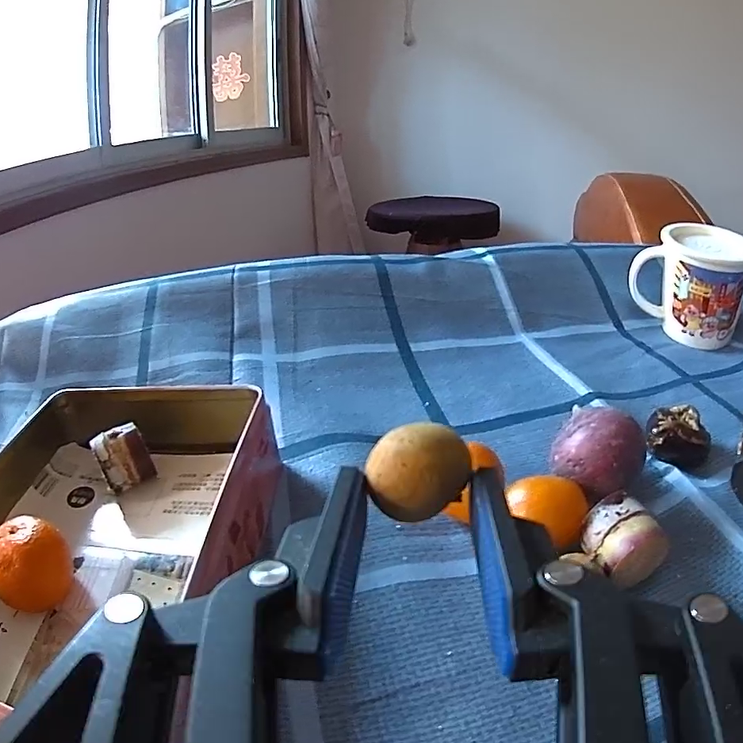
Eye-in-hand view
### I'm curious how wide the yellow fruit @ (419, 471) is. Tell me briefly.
About 2.6 cm.

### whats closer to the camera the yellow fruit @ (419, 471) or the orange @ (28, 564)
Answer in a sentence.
It's the yellow fruit.

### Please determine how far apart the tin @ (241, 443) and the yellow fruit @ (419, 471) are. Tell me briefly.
Close to 12.2 cm.

